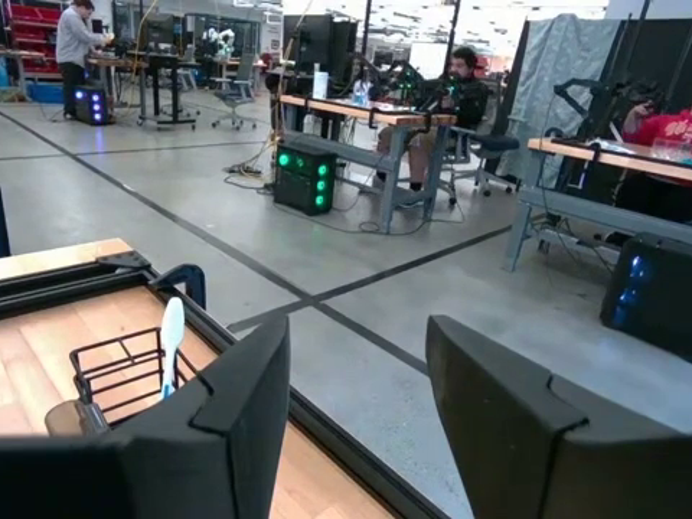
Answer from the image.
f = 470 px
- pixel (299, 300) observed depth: 2.37 metres
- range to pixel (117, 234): 2.80 metres
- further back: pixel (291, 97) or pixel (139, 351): pixel (291, 97)
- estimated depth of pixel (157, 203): 3.42 metres
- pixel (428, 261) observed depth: 3.06 metres
